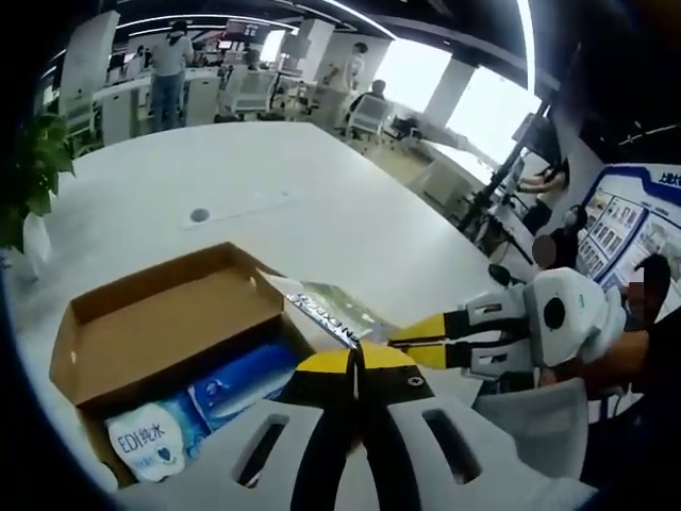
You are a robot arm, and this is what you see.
Q: How far away does pixel (442, 338) sit from the point where this was shot?
A: About 16.2 cm.
Q: Could you estimate how far pixel (432, 350) is from the camera?
A: About 15.7 cm.
Q: What depth does the camera see pixel (501, 118) at?
A: About 330.4 cm.
Q: depth check: pixel (454, 277) vs pixel (219, 195), which is farther
A: Pixel (454, 277).
Q: Find the distance between pixel (202, 174) and the camera.
A: About 46.5 cm.
Q: Would pixel (305, 297) be more than 30 cm from the camera in this shot? (yes/no)
A: No.
Q: What is the true 3D distance from pixel (202, 174) to pixel (432, 350)?
A: About 60.0 cm.
